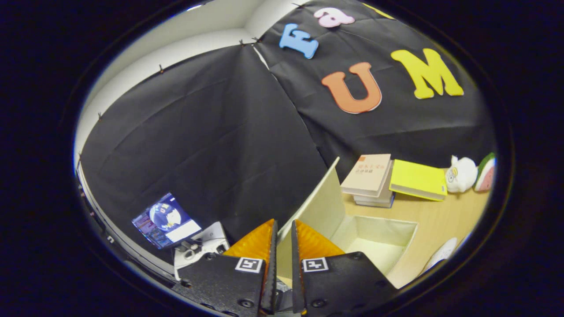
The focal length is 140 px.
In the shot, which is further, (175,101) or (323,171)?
(323,171)

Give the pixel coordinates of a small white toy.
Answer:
(460, 175)

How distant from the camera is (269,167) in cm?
89.6

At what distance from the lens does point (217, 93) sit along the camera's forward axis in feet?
2.394

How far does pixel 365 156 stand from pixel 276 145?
0.546 meters

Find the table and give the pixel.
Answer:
[440,216]

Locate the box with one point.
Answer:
(398, 253)

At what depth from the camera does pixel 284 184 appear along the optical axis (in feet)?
3.064

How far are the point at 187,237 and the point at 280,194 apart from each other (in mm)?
703

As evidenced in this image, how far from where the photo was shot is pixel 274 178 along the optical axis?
35.71 inches

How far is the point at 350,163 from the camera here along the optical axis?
0.912 meters

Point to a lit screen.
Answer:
[166, 219]

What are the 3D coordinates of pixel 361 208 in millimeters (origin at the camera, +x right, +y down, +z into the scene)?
(323, 227, 515)

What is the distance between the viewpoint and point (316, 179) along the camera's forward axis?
1.033m

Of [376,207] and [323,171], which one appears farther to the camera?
[323,171]

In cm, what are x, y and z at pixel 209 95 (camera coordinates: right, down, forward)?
(-48.1, -47.9, 70.7)

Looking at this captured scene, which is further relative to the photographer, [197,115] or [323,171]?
[323,171]

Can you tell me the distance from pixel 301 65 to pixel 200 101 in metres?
0.715

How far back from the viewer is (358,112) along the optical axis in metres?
0.685

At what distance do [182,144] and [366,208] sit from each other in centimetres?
101.1

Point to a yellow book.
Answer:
[416,178]

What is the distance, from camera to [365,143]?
75.5 cm
